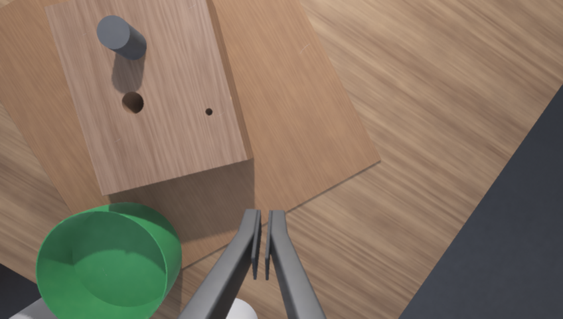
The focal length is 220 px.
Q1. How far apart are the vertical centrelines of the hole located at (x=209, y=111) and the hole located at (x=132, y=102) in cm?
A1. Approx. 6.5 centimeters

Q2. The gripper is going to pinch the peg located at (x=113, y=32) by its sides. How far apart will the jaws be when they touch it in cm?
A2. Approx. 2.4 centimeters

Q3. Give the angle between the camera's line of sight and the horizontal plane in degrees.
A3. Approx. 86 degrees

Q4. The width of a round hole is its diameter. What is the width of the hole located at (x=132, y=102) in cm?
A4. Approx. 1.9 centimeters

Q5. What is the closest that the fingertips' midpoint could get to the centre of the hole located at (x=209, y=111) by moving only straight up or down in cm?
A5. Approx. 9.4 centimeters

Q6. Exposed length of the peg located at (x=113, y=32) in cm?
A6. Approx. 2.1 centimeters

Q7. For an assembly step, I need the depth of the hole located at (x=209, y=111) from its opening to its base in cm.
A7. Approx. 1.2 centimeters

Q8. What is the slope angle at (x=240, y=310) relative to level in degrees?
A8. Approx. 88 degrees

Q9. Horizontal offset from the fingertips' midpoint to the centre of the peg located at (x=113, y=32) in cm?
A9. Approx. 17.5 centimeters

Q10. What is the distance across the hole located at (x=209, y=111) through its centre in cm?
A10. Approx. 0.6 centimeters

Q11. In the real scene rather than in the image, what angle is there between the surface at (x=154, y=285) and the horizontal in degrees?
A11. Approx. 0 degrees

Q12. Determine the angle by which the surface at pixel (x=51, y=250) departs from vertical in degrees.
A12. Approx. 1 degree

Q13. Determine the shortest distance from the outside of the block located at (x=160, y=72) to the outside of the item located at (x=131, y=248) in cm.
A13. Approx. 1.8 centimeters

